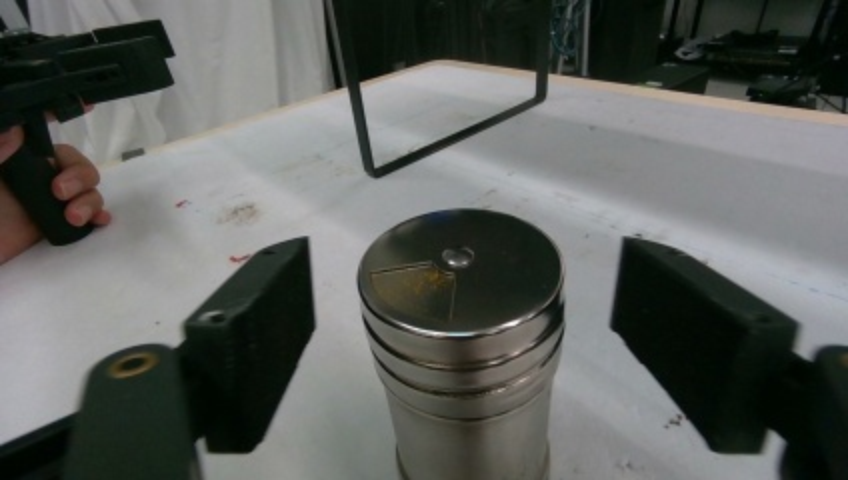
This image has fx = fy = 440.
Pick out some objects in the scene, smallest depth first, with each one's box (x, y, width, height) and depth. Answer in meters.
1. stainless steel spice shaker: [358, 210, 206, 270]; 0.072 m
2. black rectangular frame: [326, 0, 226, 178]; 0.253 m

